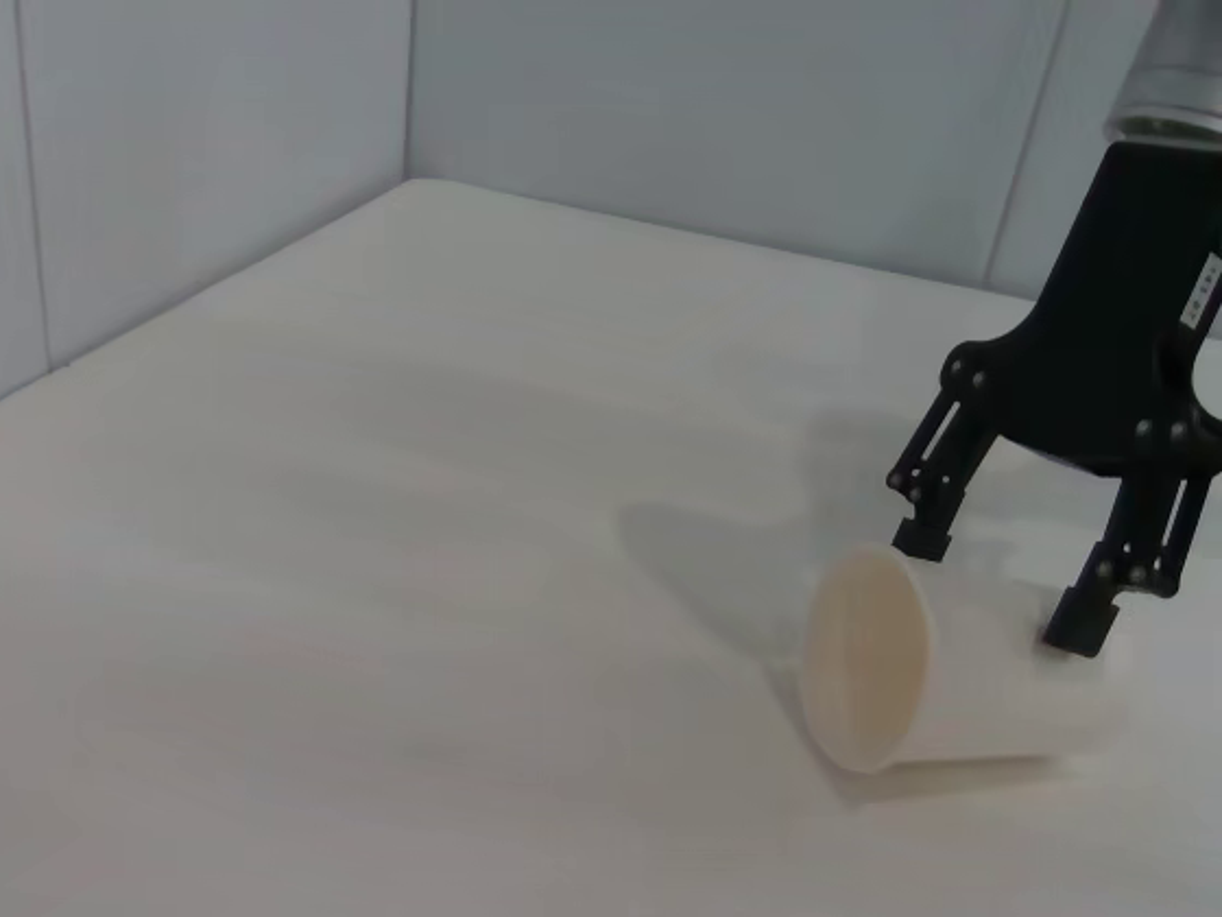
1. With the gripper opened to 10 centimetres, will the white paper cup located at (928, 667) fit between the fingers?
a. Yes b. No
a
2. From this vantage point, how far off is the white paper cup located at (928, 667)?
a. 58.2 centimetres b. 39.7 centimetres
b
